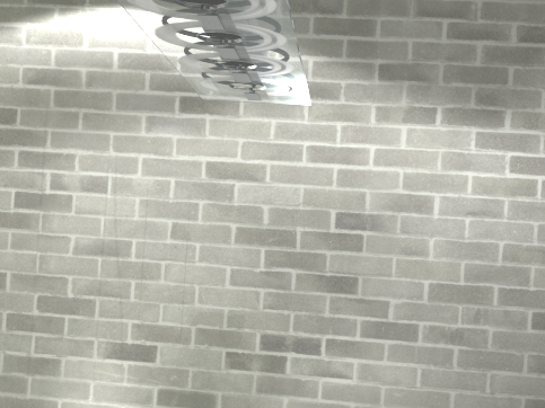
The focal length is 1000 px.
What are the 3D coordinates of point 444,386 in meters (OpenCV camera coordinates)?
(0.69, 0.73, 4.03)

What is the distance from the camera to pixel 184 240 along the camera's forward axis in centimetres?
415

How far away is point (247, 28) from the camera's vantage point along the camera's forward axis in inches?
72.6

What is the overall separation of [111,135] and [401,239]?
4.20ft

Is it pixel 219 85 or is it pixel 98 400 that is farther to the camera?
pixel 98 400

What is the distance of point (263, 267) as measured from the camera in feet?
13.5

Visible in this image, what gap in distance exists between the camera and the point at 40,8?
14.0 ft

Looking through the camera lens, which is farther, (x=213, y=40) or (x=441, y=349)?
(x=441, y=349)

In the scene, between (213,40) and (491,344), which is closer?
(213,40)

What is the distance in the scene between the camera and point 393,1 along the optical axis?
13.6ft

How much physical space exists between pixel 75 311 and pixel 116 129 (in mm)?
790

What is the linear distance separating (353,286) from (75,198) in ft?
4.02

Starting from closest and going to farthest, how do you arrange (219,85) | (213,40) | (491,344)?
(213,40)
(219,85)
(491,344)

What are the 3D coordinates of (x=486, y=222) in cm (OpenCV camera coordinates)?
(86, 8, 406)

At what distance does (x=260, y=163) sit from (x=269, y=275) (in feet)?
1.52

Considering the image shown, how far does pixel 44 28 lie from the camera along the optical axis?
14.0ft

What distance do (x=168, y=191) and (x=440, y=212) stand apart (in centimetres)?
112

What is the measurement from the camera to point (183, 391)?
4.11m

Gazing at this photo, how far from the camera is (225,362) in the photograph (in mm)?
4103

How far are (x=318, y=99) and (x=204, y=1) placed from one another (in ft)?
7.81

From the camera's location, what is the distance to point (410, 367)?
405 centimetres

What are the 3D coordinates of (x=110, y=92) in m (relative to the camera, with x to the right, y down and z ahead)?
(-0.69, -0.47, 4.22)

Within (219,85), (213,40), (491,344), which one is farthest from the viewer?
(491,344)
